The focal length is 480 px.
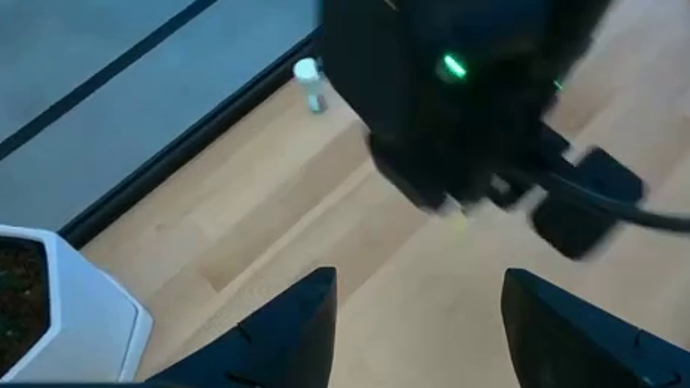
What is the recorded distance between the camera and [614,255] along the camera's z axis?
1.398ft

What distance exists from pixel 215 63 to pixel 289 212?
1.500 m

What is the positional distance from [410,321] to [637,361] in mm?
380

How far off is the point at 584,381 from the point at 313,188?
448 millimetres

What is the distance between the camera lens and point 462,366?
1.327ft

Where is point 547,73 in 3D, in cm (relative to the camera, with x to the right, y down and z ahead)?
(8.8, -5.2, 20.5)

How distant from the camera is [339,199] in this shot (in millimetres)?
499

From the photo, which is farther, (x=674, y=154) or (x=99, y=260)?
(x=99, y=260)

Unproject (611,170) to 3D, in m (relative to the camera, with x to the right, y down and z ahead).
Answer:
(0.141, -0.012, 0.246)

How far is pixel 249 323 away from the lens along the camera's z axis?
7.8 cm

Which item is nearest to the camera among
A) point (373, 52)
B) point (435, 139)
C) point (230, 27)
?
point (373, 52)

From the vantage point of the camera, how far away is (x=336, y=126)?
542 millimetres

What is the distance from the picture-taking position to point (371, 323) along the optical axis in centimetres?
43.5

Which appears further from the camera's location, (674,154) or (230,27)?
(230,27)

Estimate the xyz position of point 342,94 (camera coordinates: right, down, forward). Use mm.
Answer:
(-1, -40, 198)

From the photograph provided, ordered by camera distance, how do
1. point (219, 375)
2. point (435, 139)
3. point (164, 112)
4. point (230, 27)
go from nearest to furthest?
point (219, 375)
point (435, 139)
point (164, 112)
point (230, 27)

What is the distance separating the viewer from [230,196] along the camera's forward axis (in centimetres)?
52.0

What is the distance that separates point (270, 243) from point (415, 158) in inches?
11.72

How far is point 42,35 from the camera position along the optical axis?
2.070m

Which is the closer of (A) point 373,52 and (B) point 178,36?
(A) point 373,52

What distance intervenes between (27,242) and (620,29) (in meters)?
0.625

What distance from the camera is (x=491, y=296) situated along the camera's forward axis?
42.8 cm

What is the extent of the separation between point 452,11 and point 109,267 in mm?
464
